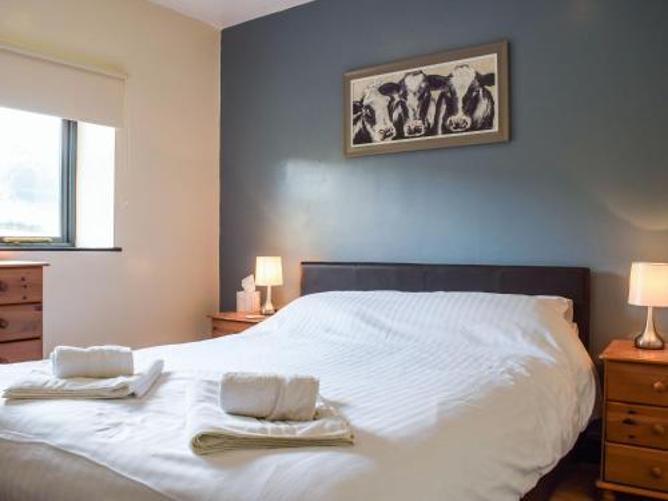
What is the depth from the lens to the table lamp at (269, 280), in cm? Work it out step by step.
Edge pixels: (268, 256), (270, 315)
True size parallel to the image plane ~ 36.2 cm
Apparent size = sqrt((270 - 268)**2 + (315 - 256)**2) = 59 px
Focal length ~ 600 px
Distance = focal length * true size / apparent size = 600 * 36.2 / 59 = 368.1 cm
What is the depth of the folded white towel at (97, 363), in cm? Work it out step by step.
Edge pixels: (50, 361), (133, 361)
True size parallel to the image plane ~ 25.3 cm
Apparent size = 133 - 50 = 83 px
Distance = focal length * true size / apparent size = 600 * 25.3 / 83 = 182.9 cm
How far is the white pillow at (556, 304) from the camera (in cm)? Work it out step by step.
Edge pixels: (538, 295), (573, 321)
True size parallel to the image plane ~ 19.3 cm
Apparent size = sqrt((573 - 538)**2 + (321 - 295)**2) = 44 px
Distance = focal length * true size / apparent size = 600 * 19.3 / 44 = 263.2 cm
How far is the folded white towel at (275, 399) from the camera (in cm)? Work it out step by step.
Edge pixels: (219, 394), (317, 399)
True size parallel to the image plane ~ 23.8 cm
Apparent size = sqrt((317 - 219)**2 + (399 - 394)**2) = 98 px
Distance = focal length * true size / apparent size = 600 * 23.8 / 98 = 145.7 cm
